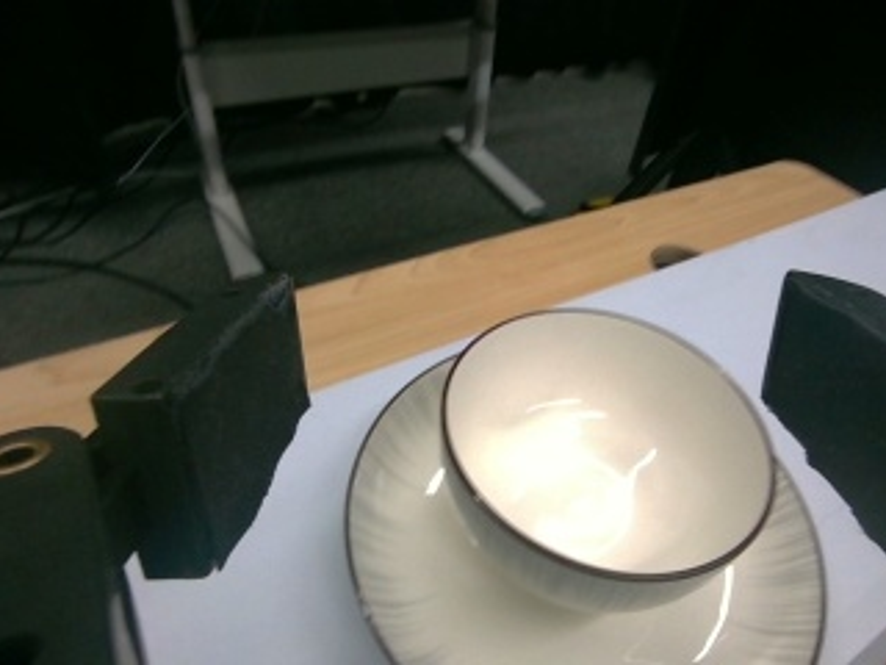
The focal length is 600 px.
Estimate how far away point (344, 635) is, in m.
0.217
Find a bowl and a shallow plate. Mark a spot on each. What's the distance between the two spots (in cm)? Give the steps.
Bowl: pixel (616, 408), depth: about 25.6 cm
Shallow plate: pixel (449, 613), depth: about 21.9 cm
Offset across the image: about 9.8 cm
Depth offset = 25.6 - 21.9 = 3.7 cm
Total distance = sqrt(offset across the image^2 + depth offset^2) = sqrt(9.8^2 + 3.7^2) = 10.5 cm
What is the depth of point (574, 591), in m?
0.177
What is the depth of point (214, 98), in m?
1.450
